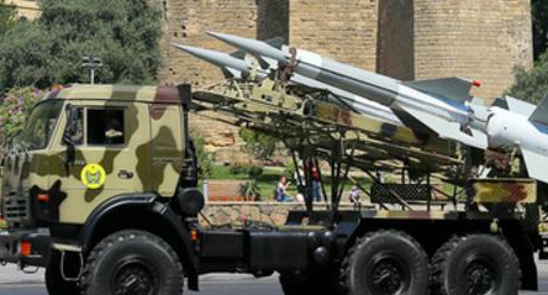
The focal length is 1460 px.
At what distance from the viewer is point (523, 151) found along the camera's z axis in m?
17.6

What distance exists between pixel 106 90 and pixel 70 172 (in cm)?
99

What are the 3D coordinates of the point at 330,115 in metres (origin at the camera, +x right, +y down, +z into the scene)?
(0.62, -0.36, 16.25)

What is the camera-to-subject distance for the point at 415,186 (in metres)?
17.7

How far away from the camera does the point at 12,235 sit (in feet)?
49.3

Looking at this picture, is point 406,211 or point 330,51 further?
point 330,51

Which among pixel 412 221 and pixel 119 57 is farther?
pixel 119 57

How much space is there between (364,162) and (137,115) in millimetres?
3427

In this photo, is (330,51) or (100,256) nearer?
(100,256)

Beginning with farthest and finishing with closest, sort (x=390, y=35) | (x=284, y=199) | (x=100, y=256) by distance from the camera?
(x=390, y=35) > (x=284, y=199) > (x=100, y=256)

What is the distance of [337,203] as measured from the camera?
55.3 feet

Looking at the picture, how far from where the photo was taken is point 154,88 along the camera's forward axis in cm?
1560

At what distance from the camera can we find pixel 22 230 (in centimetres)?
1514

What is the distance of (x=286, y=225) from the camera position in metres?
17.0

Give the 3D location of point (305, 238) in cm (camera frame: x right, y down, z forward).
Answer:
(34, 98, 1574)

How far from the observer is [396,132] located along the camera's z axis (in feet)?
55.0

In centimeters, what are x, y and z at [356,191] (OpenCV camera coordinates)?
(140, 76, 2488)

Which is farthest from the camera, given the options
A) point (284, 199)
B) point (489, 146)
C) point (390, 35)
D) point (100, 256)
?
point (390, 35)

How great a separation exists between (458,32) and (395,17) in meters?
4.02

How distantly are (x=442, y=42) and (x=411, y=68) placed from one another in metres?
1.75

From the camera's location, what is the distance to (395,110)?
56.8 ft

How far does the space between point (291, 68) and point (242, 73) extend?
0.79 m

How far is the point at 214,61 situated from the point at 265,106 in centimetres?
221
